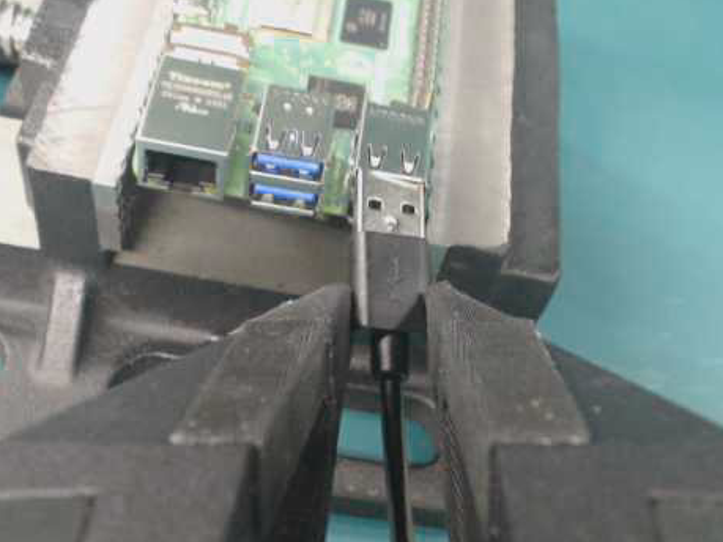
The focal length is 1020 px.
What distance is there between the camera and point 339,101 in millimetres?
222

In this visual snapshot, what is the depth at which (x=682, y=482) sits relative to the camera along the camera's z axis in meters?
0.081

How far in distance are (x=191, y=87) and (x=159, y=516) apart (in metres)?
0.135

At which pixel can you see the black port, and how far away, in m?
(397, 156), 0.197 m

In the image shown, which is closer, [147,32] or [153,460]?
[153,460]

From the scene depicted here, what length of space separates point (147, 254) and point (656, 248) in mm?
151

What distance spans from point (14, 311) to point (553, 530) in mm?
182

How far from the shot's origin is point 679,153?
1.067 ft

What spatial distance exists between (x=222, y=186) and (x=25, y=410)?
0.066m

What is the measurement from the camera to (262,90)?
221mm

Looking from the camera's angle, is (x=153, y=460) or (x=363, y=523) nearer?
(x=153, y=460)

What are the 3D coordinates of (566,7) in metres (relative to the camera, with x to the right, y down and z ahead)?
(0.072, -0.092, 0.361)

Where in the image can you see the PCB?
(309,3)

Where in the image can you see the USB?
[393,254]

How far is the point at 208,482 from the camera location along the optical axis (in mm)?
82

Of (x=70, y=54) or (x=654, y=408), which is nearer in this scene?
(x=654, y=408)

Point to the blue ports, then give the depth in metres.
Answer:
(292, 170), 0.195 metres

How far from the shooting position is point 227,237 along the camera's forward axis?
0.228m

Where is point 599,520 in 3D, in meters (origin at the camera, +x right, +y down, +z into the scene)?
(0.018, 0.019, 0.077)

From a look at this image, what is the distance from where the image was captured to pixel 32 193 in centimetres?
20.5

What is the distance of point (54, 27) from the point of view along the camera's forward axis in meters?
0.231
